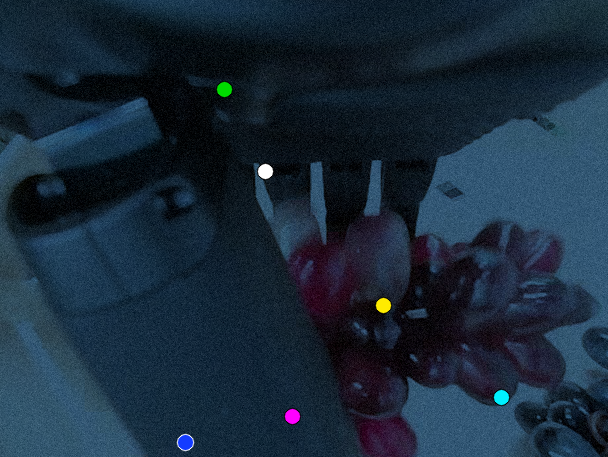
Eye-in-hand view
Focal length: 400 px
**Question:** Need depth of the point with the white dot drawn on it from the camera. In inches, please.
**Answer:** The point with the white dot drawn on it lies at roughly 4.7 inches from the camera.

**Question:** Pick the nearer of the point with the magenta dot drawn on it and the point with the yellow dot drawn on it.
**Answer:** Of the point with the magenta dot drawn on it and the point with the yellow dot drawn on it, the camera is closer to the point with the magenta dot drawn on it.

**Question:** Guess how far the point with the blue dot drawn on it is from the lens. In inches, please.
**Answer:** Looking through the camera, the point with the blue dot drawn on it is about 2.7 inches away.

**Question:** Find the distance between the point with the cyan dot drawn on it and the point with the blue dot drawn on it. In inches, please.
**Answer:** The point with the blue dot drawn on it lies at a distance from the point with the cyan dot drawn on it of about 3.4 inches.

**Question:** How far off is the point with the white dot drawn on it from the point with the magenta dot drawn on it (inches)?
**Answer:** The straight-line distance between the point with the magenta dot drawn on it and the point with the white dot drawn on it is 2.8 inches.

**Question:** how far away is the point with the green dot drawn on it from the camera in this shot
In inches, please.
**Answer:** Looking through the camera, the point with the green dot drawn on it is about 2.2 inches away.

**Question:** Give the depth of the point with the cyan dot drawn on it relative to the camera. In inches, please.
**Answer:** The photo places the point with the cyan dot drawn on it at a depth of 4.2 inches.

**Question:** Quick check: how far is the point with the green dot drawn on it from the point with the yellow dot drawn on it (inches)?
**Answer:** Measured in 3D, the distance from the point with the green dot drawn on it to the point with the yellow dot drawn on it is 2.8 inches.

